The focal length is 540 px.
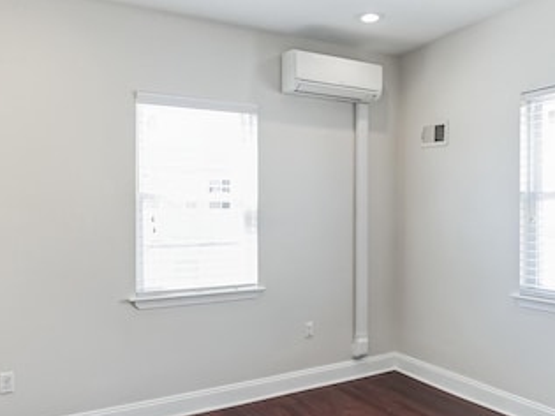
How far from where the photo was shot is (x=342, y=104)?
164 inches

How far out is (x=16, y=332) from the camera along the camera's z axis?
10.4 feet

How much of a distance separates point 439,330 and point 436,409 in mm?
647

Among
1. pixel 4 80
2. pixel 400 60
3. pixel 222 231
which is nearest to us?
pixel 4 80

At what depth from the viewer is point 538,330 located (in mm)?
3221

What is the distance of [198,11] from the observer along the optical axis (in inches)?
139

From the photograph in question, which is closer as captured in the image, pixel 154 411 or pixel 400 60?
pixel 154 411

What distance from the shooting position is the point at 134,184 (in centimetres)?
344

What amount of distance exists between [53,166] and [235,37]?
1.47m

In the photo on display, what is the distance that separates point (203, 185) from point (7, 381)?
5.19 feet

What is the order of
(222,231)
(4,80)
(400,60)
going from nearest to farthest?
(4,80) → (222,231) → (400,60)

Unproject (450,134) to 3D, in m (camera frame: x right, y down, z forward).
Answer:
(1.29, -0.54, 3.90)

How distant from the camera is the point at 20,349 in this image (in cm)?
318

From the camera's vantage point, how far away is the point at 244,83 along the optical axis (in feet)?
12.4

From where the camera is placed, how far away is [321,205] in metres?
4.10

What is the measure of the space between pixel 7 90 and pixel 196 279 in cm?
157

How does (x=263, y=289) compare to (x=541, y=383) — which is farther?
(x=263, y=289)

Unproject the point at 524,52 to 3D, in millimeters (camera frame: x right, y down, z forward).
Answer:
(1570, -991, 3289)

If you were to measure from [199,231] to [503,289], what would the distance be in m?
2.05

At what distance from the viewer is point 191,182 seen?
143 inches

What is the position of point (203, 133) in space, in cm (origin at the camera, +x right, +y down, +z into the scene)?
(-48, -50, 366)

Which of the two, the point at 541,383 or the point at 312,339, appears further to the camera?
the point at 312,339

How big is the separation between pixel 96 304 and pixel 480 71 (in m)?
2.94
